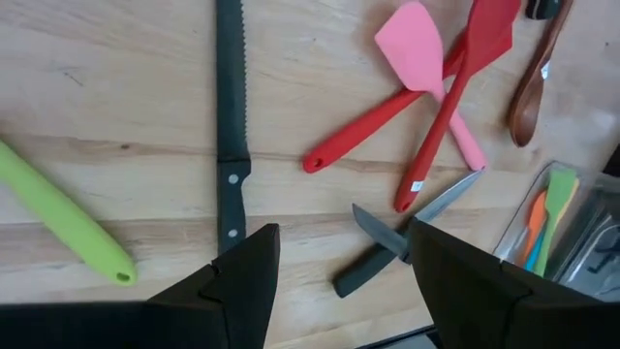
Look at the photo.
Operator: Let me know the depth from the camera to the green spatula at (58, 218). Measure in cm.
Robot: Depth: 16.2 cm.
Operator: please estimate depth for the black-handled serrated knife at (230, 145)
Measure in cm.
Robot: 18.5 cm from the camera.
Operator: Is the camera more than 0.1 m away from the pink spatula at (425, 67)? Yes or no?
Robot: yes
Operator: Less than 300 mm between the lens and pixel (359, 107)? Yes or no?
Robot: yes
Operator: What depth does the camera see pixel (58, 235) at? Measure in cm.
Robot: Depth: 16.4 cm.
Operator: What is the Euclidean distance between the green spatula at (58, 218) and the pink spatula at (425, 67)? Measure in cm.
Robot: It comes to 23.9 cm.
